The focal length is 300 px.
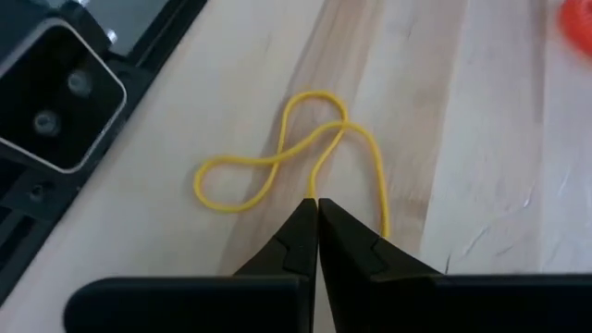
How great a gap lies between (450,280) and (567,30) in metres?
0.206

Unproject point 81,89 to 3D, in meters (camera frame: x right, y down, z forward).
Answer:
(-0.082, -0.029, 0.115)

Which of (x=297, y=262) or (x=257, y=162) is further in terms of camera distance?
(x=257, y=162)

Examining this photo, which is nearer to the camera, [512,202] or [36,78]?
[36,78]

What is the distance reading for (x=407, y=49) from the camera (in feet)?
0.524

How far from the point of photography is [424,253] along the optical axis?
12.1 cm

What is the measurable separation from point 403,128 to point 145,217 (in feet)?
0.398

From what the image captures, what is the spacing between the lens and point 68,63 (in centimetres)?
10.7

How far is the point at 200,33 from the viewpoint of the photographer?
16.3cm

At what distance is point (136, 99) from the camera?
0.145 metres

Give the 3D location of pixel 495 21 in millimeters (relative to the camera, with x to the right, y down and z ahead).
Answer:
(113, -81, 168)

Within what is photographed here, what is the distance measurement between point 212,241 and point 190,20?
0.122 meters

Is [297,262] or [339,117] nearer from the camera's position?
[297,262]

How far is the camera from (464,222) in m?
0.126

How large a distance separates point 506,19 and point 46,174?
239 mm

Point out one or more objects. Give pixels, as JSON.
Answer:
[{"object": "yellow rubber band", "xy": [277, 157]}]

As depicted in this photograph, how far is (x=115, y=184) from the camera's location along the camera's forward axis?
0.427 ft

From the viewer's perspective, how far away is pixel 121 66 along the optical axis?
0.151m
